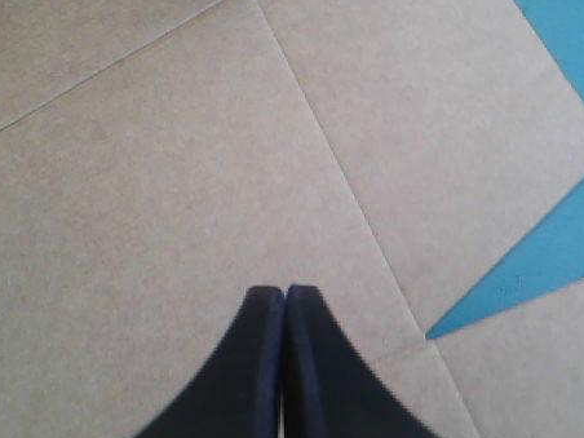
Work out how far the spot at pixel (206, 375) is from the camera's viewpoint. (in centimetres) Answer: Approx. 8.8 centimetres.
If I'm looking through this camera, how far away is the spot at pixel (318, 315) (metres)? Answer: Approx. 0.107 metres.
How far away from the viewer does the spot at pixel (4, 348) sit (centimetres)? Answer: Approx. 30.1 centimetres.
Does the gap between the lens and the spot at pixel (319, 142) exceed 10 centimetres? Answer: Yes.
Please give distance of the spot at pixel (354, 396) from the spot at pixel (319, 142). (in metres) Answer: Approx. 0.204 metres.
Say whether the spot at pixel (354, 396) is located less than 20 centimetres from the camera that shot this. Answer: Yes.
